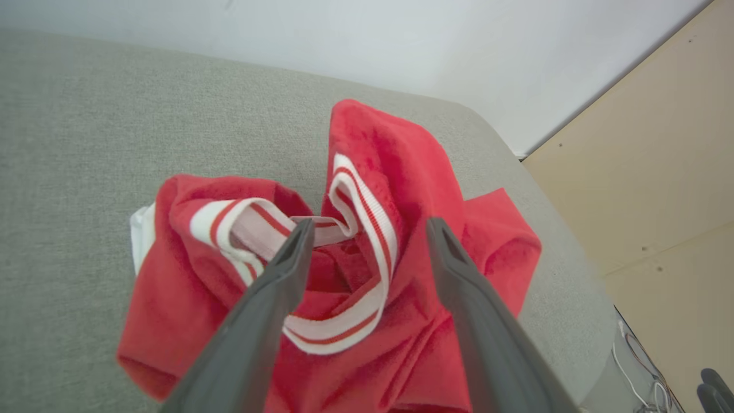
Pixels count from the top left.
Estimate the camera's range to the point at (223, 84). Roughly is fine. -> 0.28 m
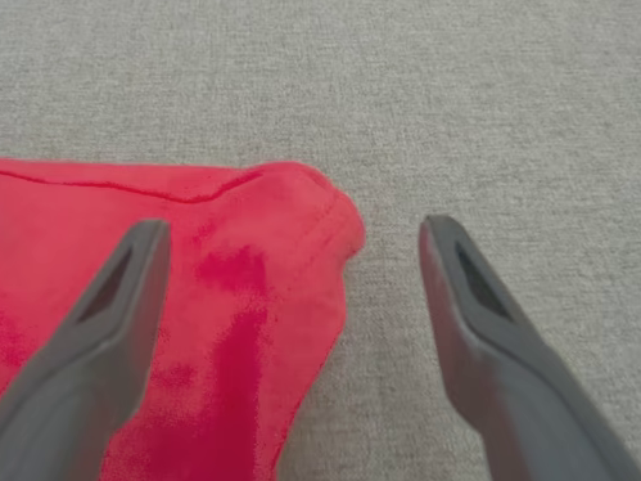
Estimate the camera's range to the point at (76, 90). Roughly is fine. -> 0.21 m
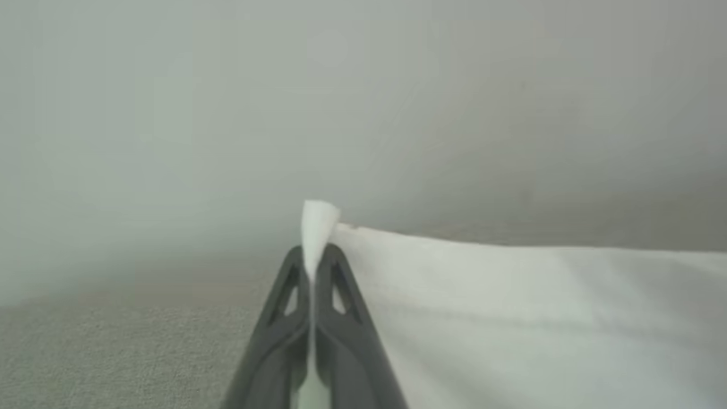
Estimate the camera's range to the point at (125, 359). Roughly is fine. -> 0.21 m
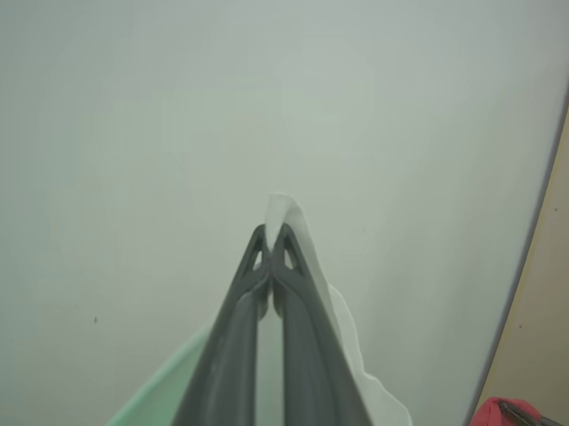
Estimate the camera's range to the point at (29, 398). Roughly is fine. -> 0.34 m
